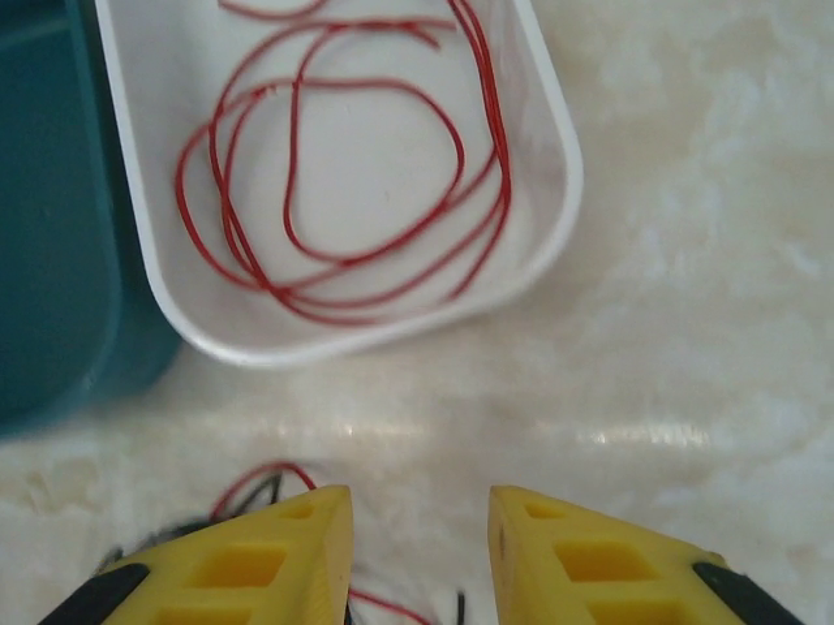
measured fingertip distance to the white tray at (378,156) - 19.4cm
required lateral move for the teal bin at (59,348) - left
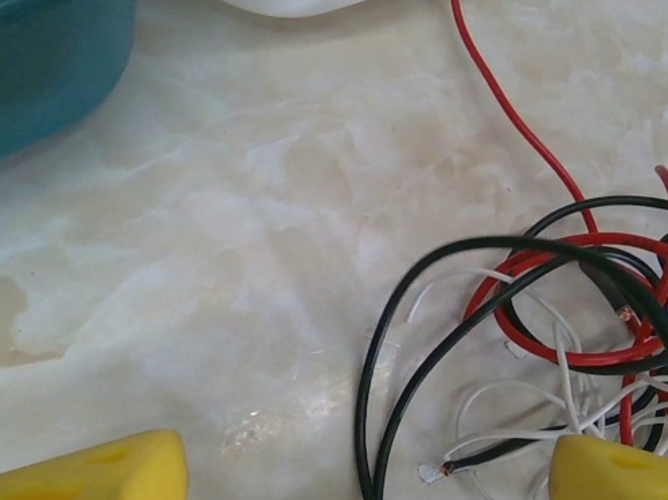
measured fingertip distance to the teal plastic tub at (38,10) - 9.6cm
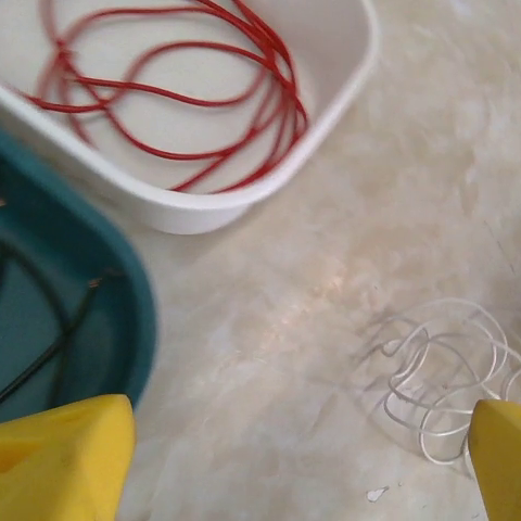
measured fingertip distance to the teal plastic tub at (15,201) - 15.3cm
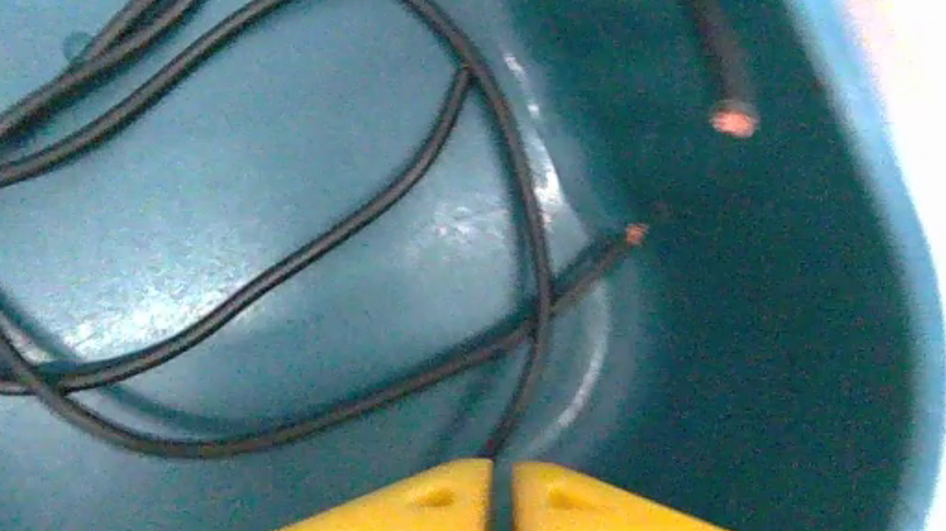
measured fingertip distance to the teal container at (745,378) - 4.3cm
